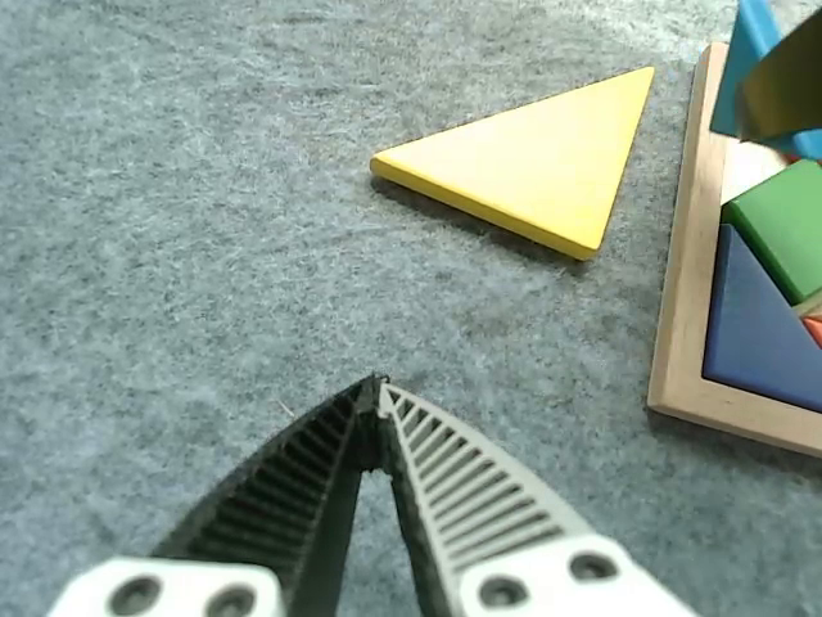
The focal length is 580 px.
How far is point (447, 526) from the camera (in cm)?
8.7
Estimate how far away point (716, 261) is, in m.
0.165
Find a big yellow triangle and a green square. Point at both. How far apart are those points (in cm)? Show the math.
Big yellow triangle: at (537, 167), depth ≈ 16.5 cm
Green square: at (777, 217), depth ≈ 16.8 cm
Difference in the image plane ≈ 7.1 cm
Depth difference = 16.8 - 16.5 = 0.3 cm
Distance = √(difference in the image plane² + depth difference²) = √(7.1² + 0.3²) = 7.1 cm
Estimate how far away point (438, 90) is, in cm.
18.0
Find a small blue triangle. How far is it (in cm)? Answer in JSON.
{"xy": [760, 350], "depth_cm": 15.7}
